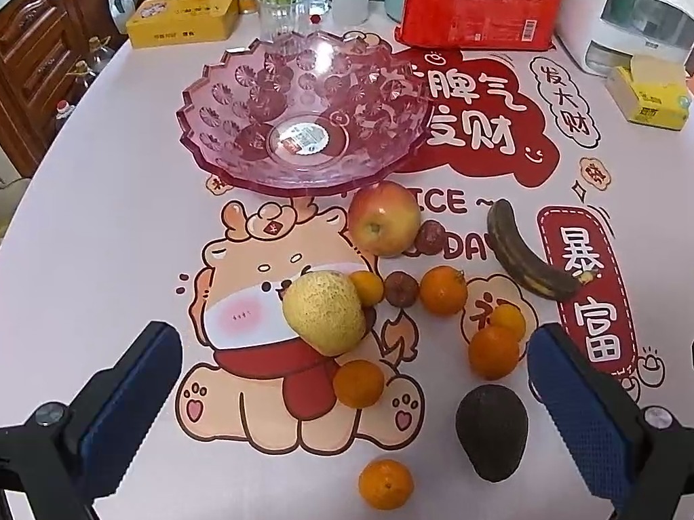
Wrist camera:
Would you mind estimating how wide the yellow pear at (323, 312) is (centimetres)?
About 5.6 cm, judging by the image.
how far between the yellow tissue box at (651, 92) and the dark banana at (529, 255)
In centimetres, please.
I get 42.9 cm.
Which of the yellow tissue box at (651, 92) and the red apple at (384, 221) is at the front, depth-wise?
The red apple.
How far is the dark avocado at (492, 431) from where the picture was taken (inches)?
10.4 in.
